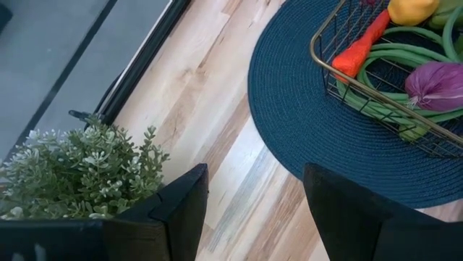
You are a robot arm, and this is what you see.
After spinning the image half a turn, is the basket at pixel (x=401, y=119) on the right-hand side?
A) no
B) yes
A) no
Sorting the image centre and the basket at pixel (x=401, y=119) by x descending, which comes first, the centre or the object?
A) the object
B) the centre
A) the object
